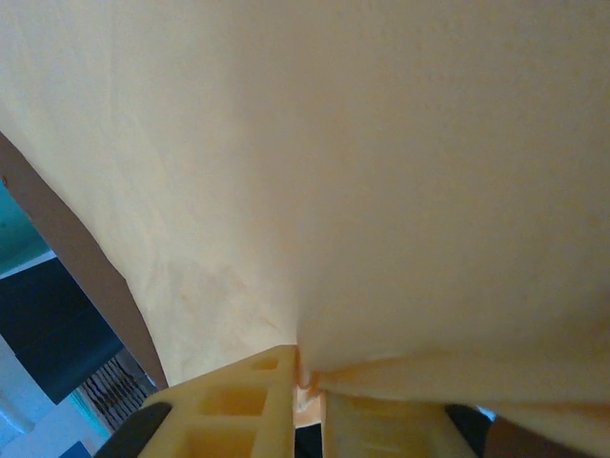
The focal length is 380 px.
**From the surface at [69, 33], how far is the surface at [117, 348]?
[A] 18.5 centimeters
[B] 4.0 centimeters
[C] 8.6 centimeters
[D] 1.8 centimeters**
[A] 18.5 centimeters

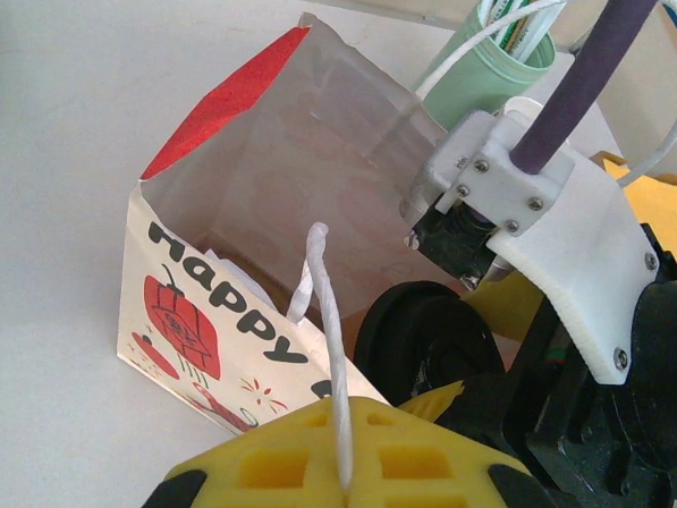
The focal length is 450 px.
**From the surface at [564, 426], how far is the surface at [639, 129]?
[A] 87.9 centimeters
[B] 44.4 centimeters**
[A] 87.9 centimeters

